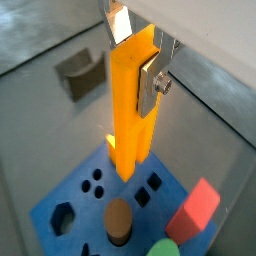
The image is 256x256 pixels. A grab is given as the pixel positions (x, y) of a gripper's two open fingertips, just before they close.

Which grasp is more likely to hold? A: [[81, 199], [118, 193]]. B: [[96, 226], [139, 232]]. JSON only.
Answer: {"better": "B", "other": "slips"}

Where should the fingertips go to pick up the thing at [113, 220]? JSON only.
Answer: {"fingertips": [[98, 228], [137, 219]]}

